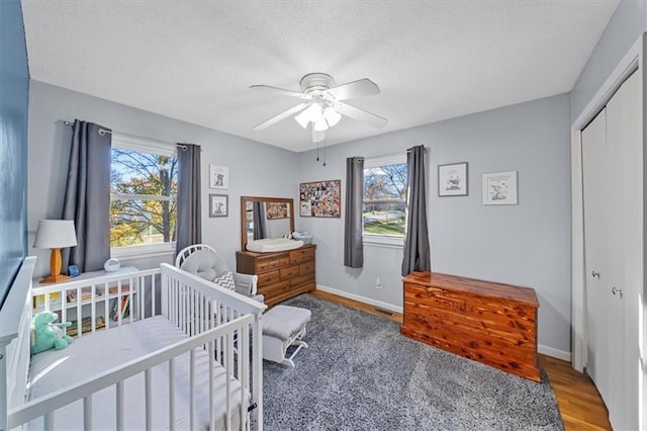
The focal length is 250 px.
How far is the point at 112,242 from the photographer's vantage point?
2.54m

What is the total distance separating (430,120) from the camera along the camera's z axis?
2971mm

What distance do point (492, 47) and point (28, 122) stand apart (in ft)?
11.5

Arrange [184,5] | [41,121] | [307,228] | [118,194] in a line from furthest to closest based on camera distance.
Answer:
1. [307,228]
2. [118,194]
3. [41,121]
4. [184,5]

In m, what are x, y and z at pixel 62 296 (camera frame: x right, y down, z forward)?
(-1.88, 0.59, 1.79)

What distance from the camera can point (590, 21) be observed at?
141cm

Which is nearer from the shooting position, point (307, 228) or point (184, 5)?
point (184, 5)

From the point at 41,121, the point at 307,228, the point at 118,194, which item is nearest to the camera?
the point at 41,121

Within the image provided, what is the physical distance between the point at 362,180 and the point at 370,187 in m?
0.16

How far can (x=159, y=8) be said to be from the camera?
52.5 inches

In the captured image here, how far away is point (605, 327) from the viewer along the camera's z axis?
5.42 ft

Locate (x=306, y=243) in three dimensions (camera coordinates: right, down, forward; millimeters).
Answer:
(-286, 476, 4258)

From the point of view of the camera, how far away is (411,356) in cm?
233

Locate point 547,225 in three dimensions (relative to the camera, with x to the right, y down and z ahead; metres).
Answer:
(2.12, 0.09, 2.35)

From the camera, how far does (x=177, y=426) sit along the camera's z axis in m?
1.05

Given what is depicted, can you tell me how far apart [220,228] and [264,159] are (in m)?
1.28

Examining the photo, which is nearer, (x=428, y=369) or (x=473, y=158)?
(x=428, y=369)

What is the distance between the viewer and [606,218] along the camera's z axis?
1.66 m

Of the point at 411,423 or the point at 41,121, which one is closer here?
the point at 411,423

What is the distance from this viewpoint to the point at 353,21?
4.59ft

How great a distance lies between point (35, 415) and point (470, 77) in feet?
9.62

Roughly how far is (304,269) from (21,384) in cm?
315

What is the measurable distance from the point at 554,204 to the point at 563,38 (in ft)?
4.66
